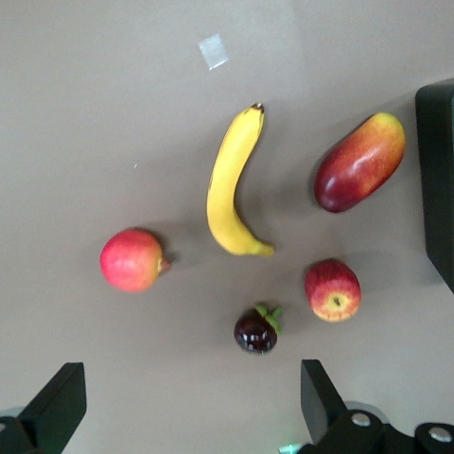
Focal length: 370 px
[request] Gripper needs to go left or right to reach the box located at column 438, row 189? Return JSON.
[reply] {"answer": "right"}
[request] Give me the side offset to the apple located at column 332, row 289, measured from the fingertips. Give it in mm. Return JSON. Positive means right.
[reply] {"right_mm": 147}
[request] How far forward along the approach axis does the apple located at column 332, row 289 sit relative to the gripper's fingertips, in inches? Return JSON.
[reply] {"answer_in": 10.8}
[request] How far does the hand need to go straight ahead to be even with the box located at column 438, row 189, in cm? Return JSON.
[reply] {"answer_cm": 23.1}
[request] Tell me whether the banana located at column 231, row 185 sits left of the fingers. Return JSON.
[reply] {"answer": false}
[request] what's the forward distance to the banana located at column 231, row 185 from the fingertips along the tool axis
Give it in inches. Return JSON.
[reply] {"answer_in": 10.6}
